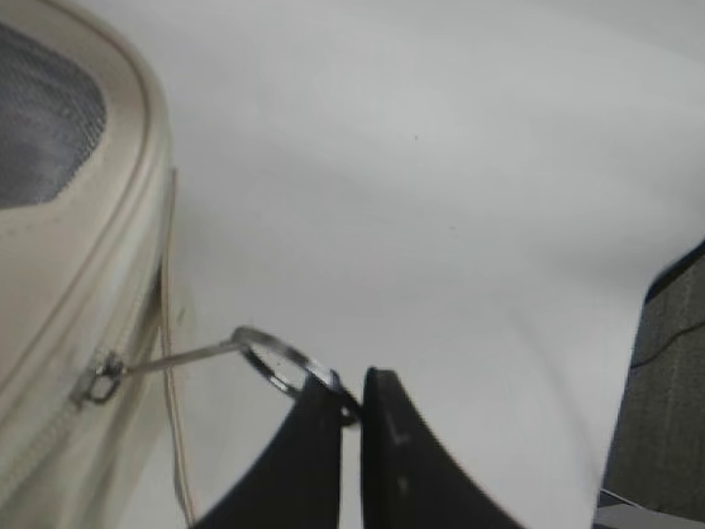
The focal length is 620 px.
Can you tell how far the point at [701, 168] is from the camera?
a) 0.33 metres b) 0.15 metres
a)

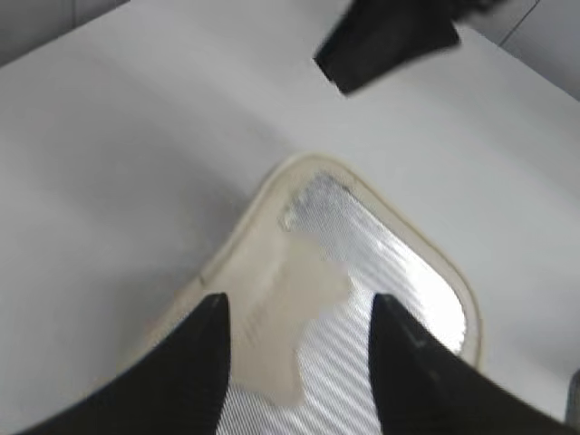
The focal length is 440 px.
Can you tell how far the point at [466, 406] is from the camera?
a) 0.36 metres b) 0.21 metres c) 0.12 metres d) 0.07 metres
d)

